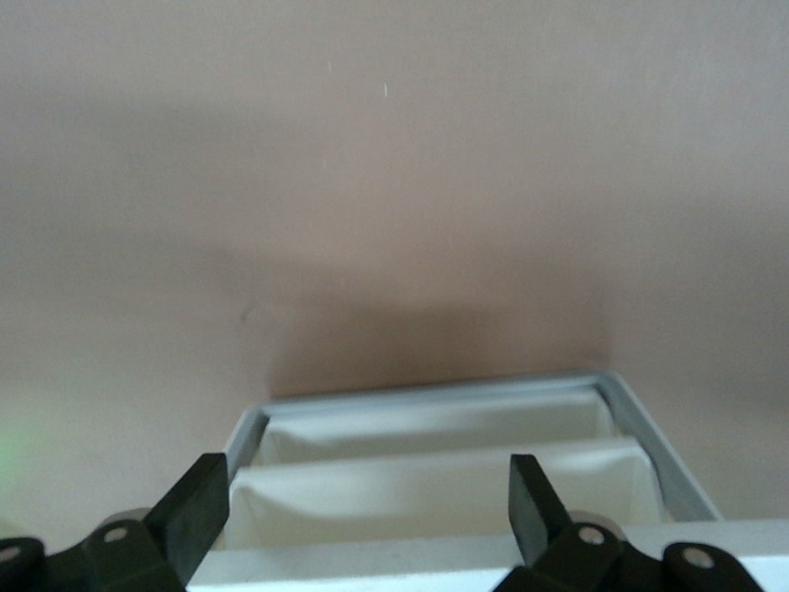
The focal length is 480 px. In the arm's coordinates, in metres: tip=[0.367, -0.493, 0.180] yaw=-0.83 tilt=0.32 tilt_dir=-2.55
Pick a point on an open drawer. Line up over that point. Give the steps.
Open drawer: pixel (432, 493)
Where the gripper would land: (395, 285)
Error right in the image ≈ 0.024 m
Error up in the image ≈ -0.104 m
Image right, in the arm's axes = (cos(yaw), sin(yaw)) = (cos(-0.83), sin(-0.83)) = (0.675, -0.738)
Image up, in the arm's axes = (-sin(yaw), cos(yaw)) = (0.738, 0.675)
Move = error right * image right + error up * image up = 0.024 * (0.675, -0.738) + (-0.104) * (0.738, 0.675) = (-0.061, -0.088) m
New position = tip + move = (0.367, -0.493) + (-0.061, -0.088) = (0.306, -0.581) m
Length of the move = sqrt((-0.061)^2 + (-0.088)^2) = 0.107 m
Lined up already (within 0.02 m)? 0.107 >= 0.02, so no
